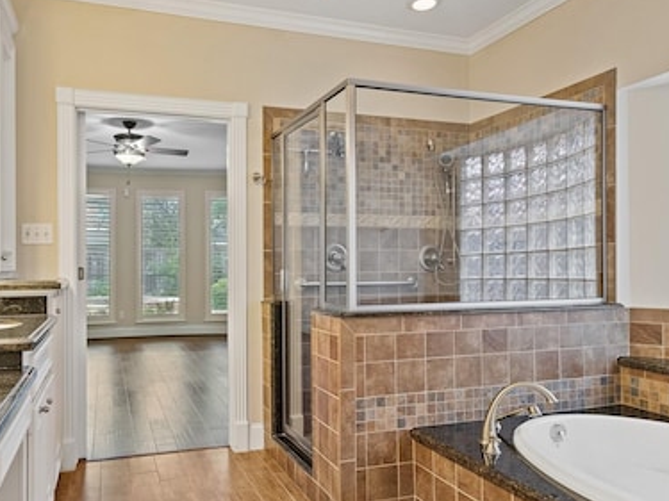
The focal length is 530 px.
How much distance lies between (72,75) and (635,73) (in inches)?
113

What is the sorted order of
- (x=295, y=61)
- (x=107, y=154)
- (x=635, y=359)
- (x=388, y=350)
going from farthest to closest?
(x=107, y=154) → (x=295, y=61) → (x=635, y=359) → (x=388, y=350)

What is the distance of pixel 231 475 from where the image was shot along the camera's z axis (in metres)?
2.73

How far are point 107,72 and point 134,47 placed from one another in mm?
214

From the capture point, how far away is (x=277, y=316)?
3112mm

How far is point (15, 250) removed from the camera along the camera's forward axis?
8.64 ft

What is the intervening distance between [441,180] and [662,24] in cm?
121

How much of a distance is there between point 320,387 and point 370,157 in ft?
3.76

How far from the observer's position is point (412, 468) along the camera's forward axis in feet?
7.45

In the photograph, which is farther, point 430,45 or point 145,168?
point 145,168

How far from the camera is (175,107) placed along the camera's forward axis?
9.96 ft

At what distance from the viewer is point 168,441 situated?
323cm

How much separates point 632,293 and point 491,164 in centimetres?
99

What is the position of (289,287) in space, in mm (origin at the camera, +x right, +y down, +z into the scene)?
(-263, 217, 3024)

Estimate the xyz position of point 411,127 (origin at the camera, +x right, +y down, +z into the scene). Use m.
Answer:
(0.41, -0.68, 3.06)

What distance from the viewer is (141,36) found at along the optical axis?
3024 mm

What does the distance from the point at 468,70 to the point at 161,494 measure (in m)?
3.33

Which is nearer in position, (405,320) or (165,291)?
(405,320)

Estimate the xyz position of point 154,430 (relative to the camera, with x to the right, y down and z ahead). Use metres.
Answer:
(-1.21, 1.21, 3.42)

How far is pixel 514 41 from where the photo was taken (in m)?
3.51

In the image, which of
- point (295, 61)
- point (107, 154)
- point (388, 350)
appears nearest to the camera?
point (388, 350)

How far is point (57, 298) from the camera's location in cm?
248

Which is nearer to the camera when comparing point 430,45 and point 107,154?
point 430,45
